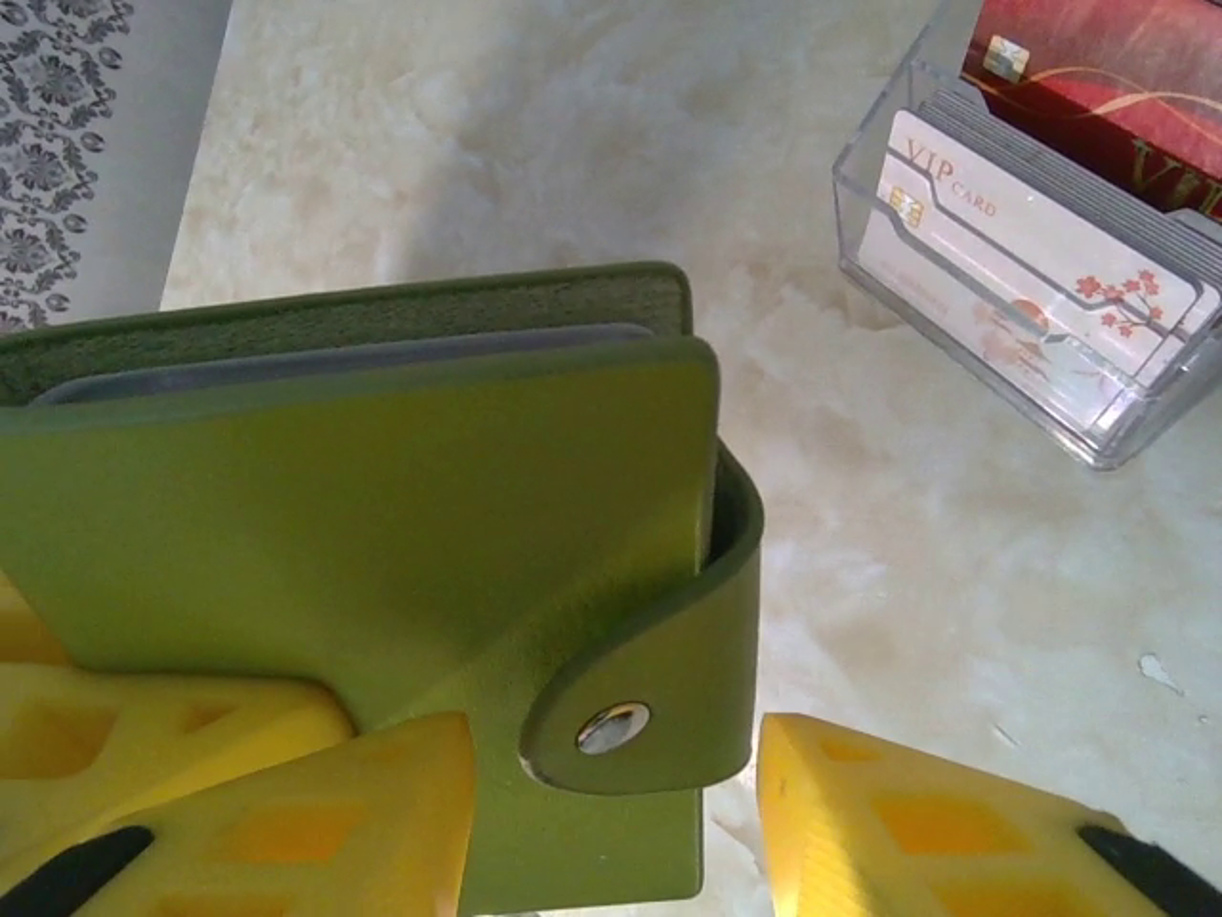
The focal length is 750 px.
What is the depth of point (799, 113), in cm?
26.7
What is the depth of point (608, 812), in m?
0.11
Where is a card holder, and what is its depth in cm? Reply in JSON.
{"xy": [999, 258], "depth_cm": 19.4}
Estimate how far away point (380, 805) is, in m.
0.07
